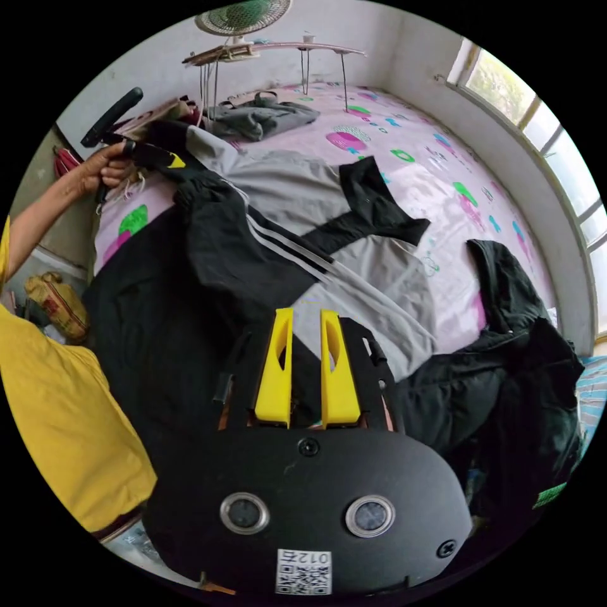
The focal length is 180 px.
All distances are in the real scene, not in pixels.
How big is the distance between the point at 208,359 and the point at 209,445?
269 mm

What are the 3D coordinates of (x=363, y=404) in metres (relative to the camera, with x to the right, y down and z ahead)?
(0.023, 0.037, 0.061)

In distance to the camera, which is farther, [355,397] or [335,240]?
[335,240]

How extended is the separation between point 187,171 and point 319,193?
353mm

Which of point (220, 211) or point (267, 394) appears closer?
point (267, 394)

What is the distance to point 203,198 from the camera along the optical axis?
0.960ft

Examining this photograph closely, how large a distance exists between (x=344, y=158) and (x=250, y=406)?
2.015 feet

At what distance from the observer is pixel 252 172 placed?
0.324m

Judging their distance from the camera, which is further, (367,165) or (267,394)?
(367,165)

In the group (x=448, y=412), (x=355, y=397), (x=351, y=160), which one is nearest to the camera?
(x=355, y=397)

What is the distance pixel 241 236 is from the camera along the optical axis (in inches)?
11.37

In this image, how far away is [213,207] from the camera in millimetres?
290

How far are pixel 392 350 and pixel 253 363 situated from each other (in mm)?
266

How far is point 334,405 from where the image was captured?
61 millimetres

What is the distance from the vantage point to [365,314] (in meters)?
0.283

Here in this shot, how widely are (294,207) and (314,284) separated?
0.566 ft

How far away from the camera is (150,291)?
0.301 metres

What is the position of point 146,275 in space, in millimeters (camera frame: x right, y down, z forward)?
(-361, -77, 304)

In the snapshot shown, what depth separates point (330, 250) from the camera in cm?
32.0

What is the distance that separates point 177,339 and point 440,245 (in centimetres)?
63.6

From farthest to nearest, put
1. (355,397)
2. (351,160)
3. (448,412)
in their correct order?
(351,160), (448,412), (355,397)

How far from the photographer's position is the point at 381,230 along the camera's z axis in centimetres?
33.1

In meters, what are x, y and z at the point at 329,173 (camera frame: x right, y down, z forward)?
(0.052, -0.290, 0.313)
